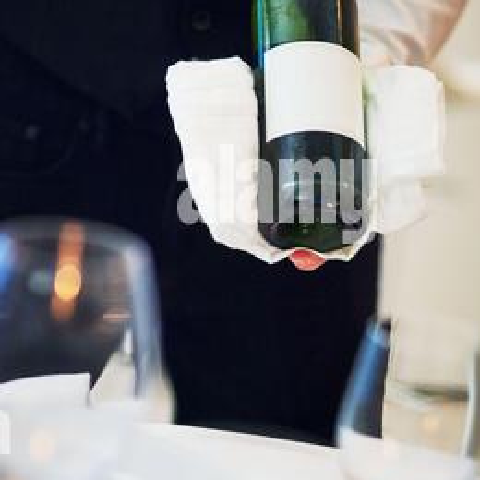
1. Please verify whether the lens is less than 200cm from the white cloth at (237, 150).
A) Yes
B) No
A
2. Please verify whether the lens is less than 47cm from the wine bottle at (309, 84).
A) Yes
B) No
B
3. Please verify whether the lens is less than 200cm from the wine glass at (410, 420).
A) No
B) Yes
B
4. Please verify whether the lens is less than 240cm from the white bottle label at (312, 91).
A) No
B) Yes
B
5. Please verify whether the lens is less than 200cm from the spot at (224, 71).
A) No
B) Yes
B
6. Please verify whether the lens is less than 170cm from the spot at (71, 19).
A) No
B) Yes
B
